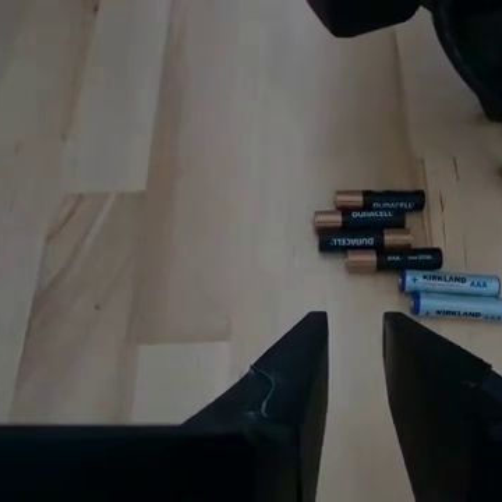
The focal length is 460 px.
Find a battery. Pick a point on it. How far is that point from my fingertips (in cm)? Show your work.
Where the fingertips would meet: pixel (351, 332), depth ≈ 10.9 cm
Battery: pixel (469, 285), depth ≈ 19.9 cm
Ahead = object depth − fingertip depth = 19.9 − 10.9 = 9.0 cm
Right of the fingertips ≈ 6.0 cm
Down from the fingertips ≈ -0.5 cm
Total distance = √(ahead² + right² + down²) = √(9.0² + 6.0² + (-0.5)²) = 10.8 cm
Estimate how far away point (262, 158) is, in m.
0.238
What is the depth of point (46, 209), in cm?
22.7
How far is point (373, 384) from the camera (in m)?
0.191
